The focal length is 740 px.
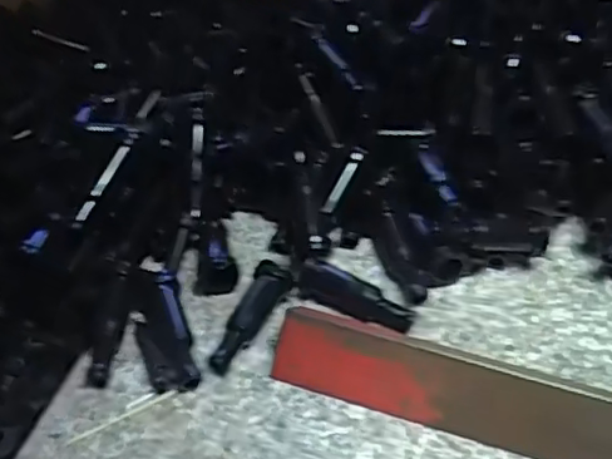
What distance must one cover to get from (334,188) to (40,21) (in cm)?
35.7

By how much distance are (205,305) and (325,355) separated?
8.1 centimetres

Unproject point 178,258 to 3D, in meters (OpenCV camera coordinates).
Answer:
(-0.074, 0.017, 0.424)

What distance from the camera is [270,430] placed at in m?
0.354

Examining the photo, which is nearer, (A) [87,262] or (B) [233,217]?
(A) [87,262]

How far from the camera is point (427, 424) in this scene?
358mm

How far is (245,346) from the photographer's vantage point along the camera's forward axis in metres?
0.389

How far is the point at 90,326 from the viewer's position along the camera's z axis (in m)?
0.387

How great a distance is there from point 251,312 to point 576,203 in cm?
20.6

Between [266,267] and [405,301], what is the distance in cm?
8.0

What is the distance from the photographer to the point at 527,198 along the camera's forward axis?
0.450m

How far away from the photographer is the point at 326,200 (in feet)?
1.450

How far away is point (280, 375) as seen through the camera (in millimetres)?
375

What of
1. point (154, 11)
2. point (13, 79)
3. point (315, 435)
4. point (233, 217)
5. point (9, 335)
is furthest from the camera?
point (154, 11)

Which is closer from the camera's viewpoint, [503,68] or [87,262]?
[87,262]

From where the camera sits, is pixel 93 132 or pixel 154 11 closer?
pixel 93 132

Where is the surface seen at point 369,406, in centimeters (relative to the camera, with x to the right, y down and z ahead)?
(3.1, 8.8, 36.5)

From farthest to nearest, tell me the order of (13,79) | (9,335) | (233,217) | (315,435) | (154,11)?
(154,11) → (13,79) → (233,217) → (9,335) → (315,435)

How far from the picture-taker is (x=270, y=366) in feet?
1.253

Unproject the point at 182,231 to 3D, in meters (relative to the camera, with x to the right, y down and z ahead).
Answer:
(-0.071, 0.001, 0.423)

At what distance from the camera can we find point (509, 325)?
1.335 ft

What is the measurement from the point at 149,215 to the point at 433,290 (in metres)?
0.173
